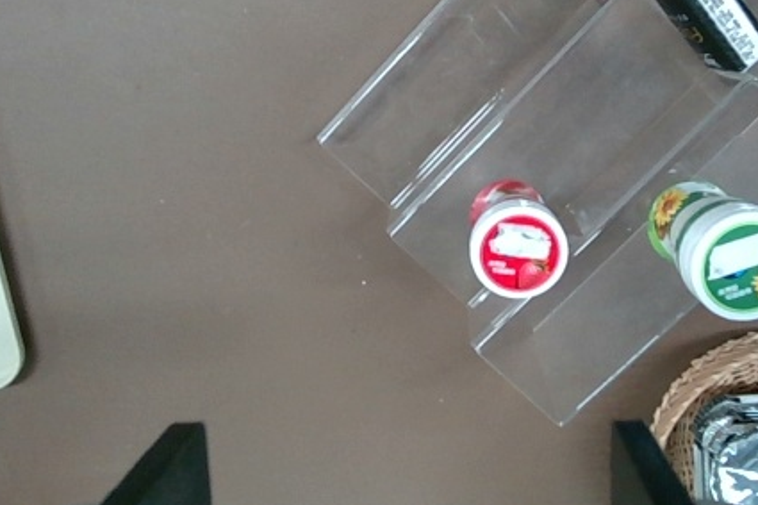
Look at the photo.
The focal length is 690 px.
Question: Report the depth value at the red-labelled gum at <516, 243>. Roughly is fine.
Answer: Approximately 384 mm

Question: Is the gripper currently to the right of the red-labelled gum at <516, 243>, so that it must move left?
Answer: No

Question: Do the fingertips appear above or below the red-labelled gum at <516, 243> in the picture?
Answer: Below

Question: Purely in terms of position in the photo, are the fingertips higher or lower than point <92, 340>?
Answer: Lower

